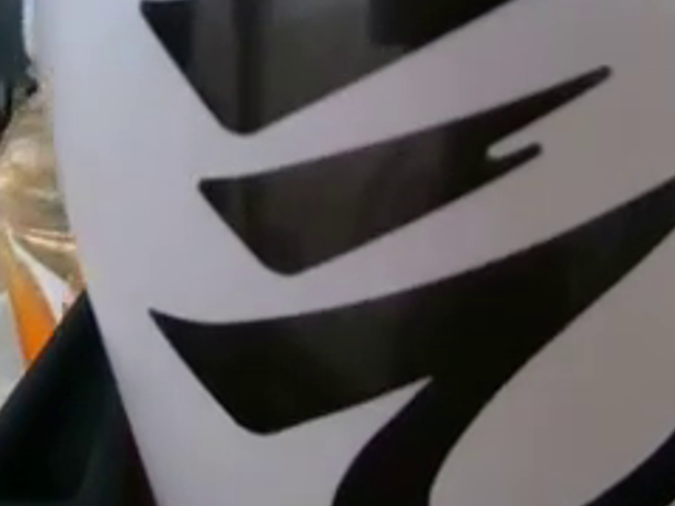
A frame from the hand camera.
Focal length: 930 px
Measured from the camera, point (43, 380) is 93 millimeters away.
From point (484, 428) to point (111, 120) it is 34 millimeters.
The picture puts point (91, 233) at a depth of 72 millimeters.
The z-distance from the camera to point (204, 332) is 68 millimeters.
The camera is separated from point (289, 230) by 61 millimeters.
